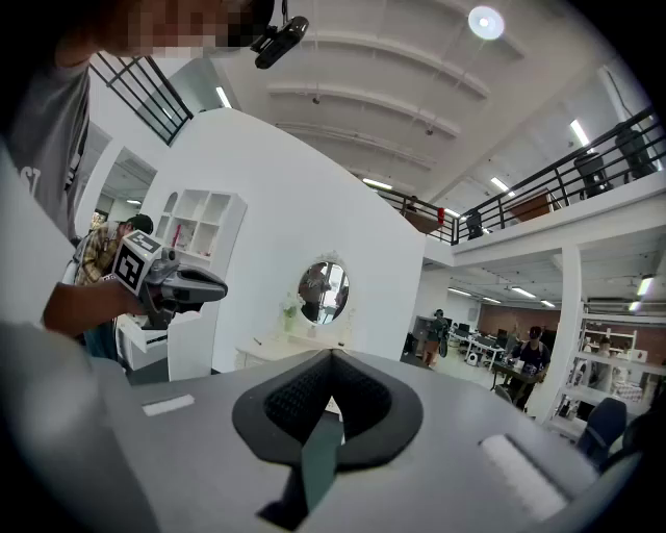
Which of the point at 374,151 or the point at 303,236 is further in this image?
the point at 374,151

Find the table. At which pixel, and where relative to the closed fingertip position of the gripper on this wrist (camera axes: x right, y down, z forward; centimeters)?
(274,354), offset (-41.1, 53.4, 88.8)

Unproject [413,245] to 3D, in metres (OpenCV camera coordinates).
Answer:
(0.832, -0.269, 1.529)

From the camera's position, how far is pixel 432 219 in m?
3.42

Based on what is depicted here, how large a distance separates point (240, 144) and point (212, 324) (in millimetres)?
2164

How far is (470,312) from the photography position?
4930mm

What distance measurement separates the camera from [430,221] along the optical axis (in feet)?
10.93

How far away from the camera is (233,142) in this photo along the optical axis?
1511 mm

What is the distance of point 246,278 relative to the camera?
1.42 metres

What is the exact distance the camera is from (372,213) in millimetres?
1513

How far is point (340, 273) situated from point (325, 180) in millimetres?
981

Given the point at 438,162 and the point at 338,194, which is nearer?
the point at 338,194

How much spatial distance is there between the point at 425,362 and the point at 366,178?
20.838 feet

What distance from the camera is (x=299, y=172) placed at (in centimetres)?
150.9

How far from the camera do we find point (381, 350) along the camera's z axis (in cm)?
142.7

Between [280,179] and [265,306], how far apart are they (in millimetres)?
1316

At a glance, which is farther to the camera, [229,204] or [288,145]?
[288,145]

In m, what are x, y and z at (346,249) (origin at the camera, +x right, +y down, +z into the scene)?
(0.115, -0.203, 1.466)
